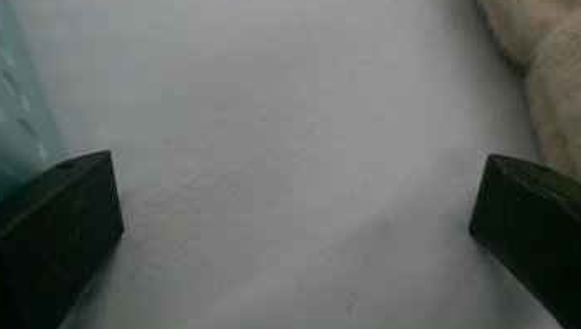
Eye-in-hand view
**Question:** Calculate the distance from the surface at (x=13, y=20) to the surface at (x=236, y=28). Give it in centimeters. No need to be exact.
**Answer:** 7cm

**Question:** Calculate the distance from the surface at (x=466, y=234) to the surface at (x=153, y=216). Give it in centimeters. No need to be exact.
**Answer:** 8cm

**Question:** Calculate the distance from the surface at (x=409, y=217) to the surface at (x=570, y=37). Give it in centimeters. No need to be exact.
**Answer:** 6cm

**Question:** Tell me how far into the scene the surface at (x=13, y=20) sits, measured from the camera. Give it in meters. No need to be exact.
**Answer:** 0.12m

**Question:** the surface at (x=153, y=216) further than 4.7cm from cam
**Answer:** Yes

